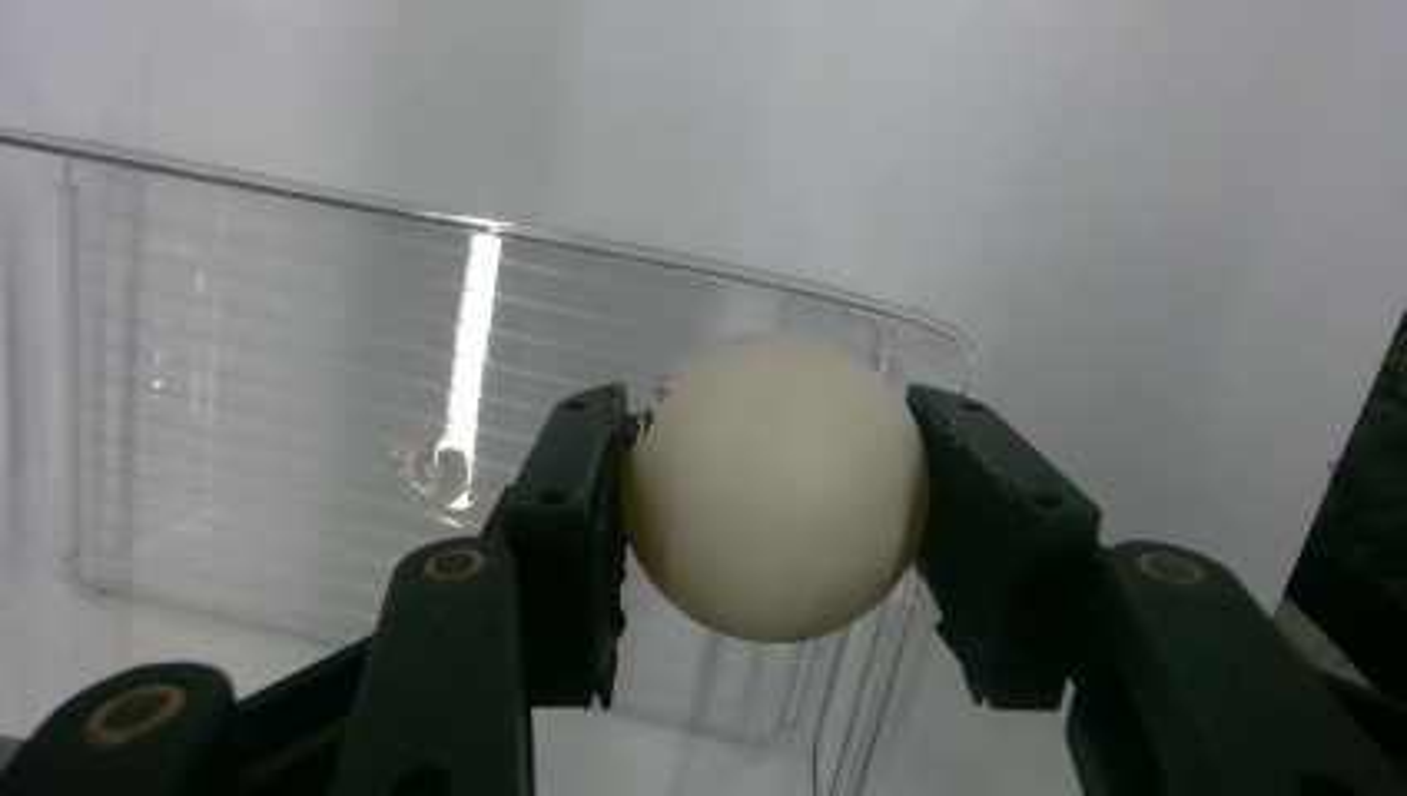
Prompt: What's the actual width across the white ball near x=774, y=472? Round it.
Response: Around 3 centimetres

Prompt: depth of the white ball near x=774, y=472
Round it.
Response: Around 7 centimetres

